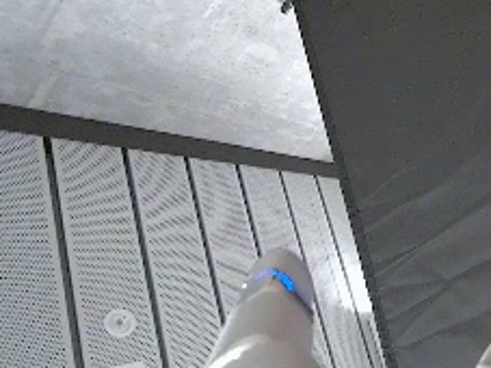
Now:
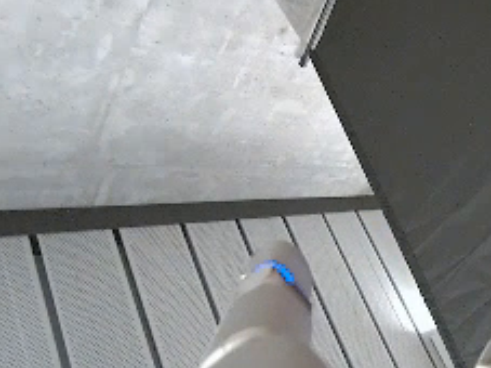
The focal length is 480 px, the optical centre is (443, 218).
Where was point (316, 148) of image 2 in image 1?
[284, 101]
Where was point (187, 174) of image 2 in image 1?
[138, 96]
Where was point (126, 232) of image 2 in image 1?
[58, 144]
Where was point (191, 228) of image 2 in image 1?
[133, 155]
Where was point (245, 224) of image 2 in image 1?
[194, 163]
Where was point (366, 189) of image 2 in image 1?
[328, 156]
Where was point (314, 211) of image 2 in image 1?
[270, 166]
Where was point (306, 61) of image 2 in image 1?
[288, 8]
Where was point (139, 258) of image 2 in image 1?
[69, 176]
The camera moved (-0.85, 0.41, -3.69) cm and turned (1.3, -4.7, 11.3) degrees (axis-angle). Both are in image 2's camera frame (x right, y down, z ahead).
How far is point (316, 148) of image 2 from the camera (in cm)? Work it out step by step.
Same point in image 1: (284, 101)
Lens distortion: small, but non-square pixels can throw off triangulation
Depth ≈ 180.9 cm
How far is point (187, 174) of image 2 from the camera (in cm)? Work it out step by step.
Same point in image 1: (138, 96)
Lens distortion: small, but non-square pixels can throw off triangulation
Depth ≈ 156.9 cm
